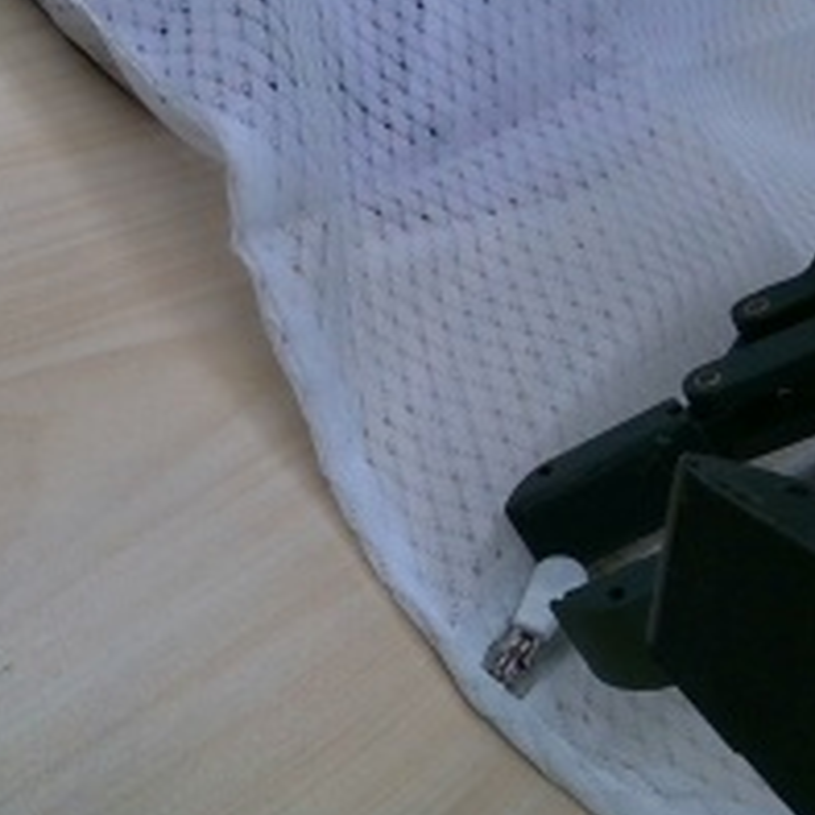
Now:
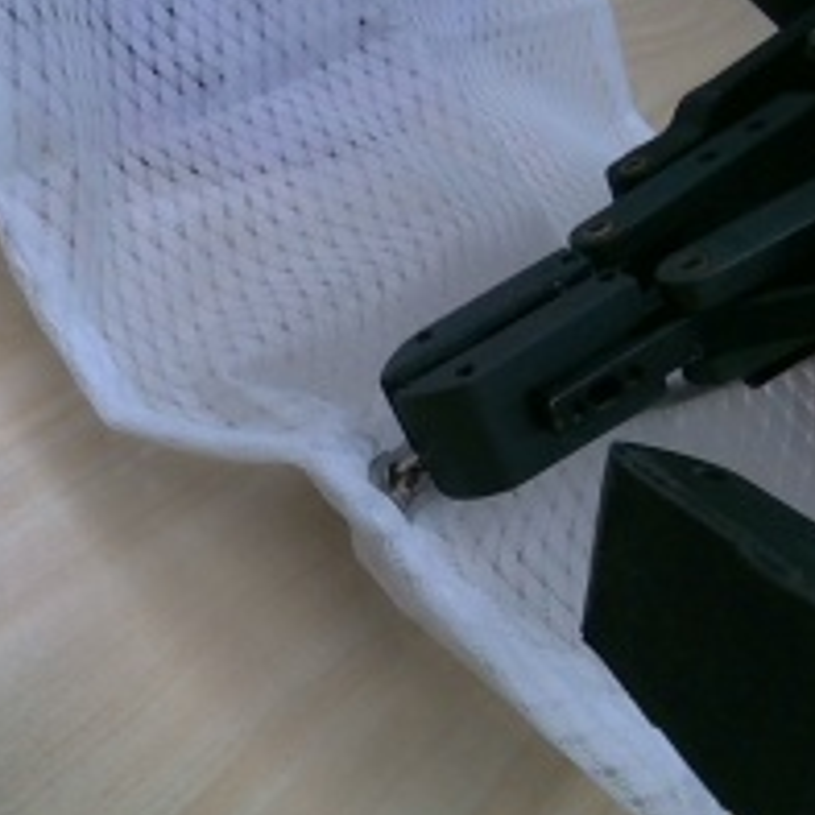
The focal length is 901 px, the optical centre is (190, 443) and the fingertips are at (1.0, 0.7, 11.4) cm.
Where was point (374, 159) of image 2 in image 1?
[606, 196]
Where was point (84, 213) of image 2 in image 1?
[331, 264]
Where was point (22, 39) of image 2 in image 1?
[282, 108]
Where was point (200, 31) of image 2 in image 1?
[433, 80]
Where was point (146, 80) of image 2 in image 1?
[379, 135]
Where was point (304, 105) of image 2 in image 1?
[534, 146]
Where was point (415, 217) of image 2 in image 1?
[650, 257]
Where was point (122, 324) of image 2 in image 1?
[355, 368]
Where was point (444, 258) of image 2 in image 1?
[679, 304]
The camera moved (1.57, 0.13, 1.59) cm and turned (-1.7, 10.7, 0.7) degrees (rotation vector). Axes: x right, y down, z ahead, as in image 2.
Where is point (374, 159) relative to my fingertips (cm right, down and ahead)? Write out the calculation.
In image 1: (606, 196)
Lens distortion: small
Corrected for the turn = (606, 196) rotated by (1.7, -10.7, -0.7) degrees = (416, 180)
Disparity in x = 416 - 374 = 42 px
Pixels from centre = 416 - 190 = 226 px
Depth = (focal length * move right - pixels from centre * move ahead) / disparity = (901 * 1.57 - 226 * 1.59) / 42 = (1414.57 - 359.34) / 42 = 1055.23 / 42 = 25.1 cm
Right of the camera = (x - centre x) * depth / focal length = (374 - 190) * 25.1 / 901 = 5.1 cm
Down from the camera = (y - centre y) * depth / focal length = (159 - 443) * 25.1 / 901 = -7.9 cm
Offset = (right, down, depth) - fingertips = (5.1, -7.9, 25.1) - (1.0, 0.7, 11.4) = (4.1, -8.6, 13.7) cm
Between the fingers? no
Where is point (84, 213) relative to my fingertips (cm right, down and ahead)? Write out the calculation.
In image 1: (331, 264)
Lens distortion: small
Corrected for the turn = (331, 264) rotated by (1.7, -10.7, -0.7) degrees = (160, 237)
Disparity in x = 160 - 84 = 76 px
Pixels from centre = 160 - 190 = -30 px
Depth = (focal length * move right - pixels from centre * move ahead) / disparity = (901 * 1.57 - (-30) * 1.59) / 76 = (1414.57 - (-47.7)) / 76 = 1462.27 / 76 = 19.2 cm
Right of the camera = (x - centre x) * depth / focal length = (84 - 190) * 19.2 / 901 = -2.3 cm
Down from the camera = (y - centre y) * depth / focal length = (213 - 443) * 19.2 / 901 = -4.9 cm
Offset = (right, down, depth) - fingertips = (-2.3, -4.9, 19.2) - (1.0, 0.7, 11.4) = (-3.3, -5.6, 7.8) cm
Between the fingers? no
